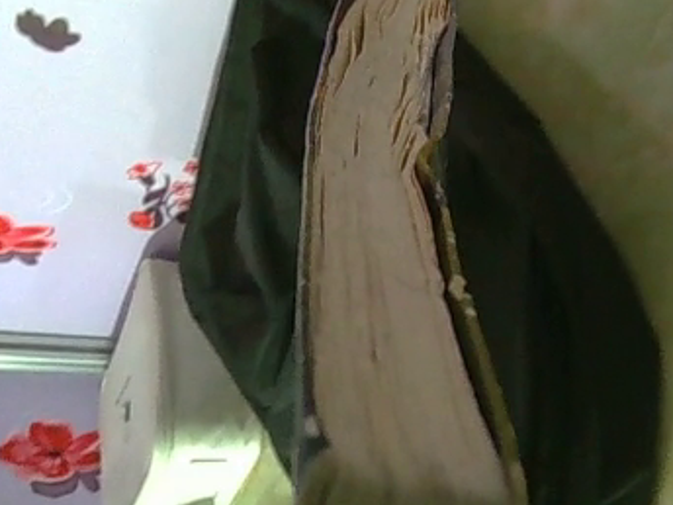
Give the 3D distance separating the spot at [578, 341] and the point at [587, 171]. 4.2 inches
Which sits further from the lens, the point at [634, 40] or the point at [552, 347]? the point at [634, 40]
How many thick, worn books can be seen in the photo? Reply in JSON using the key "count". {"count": 1}
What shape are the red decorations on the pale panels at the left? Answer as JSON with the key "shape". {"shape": "flower"}
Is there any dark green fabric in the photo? Yes, there is dark green fabric in the photo.
